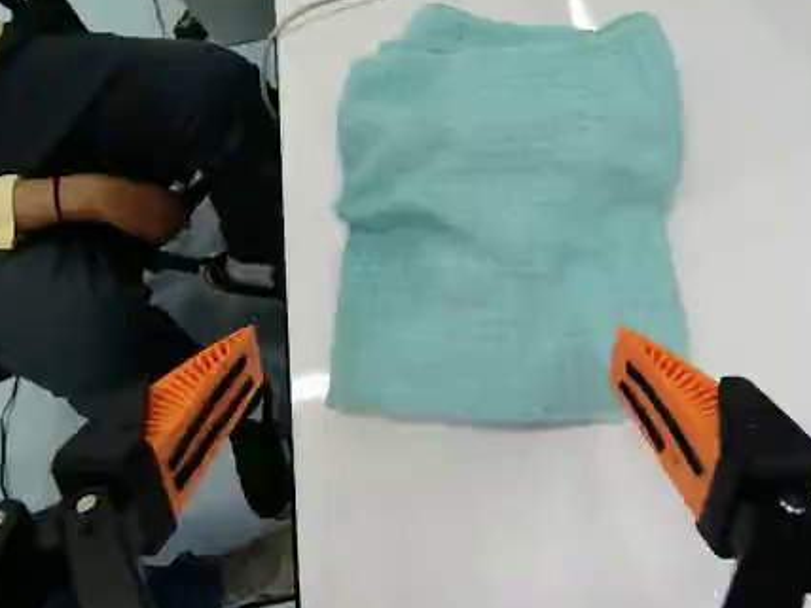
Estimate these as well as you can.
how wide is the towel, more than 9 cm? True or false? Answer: true
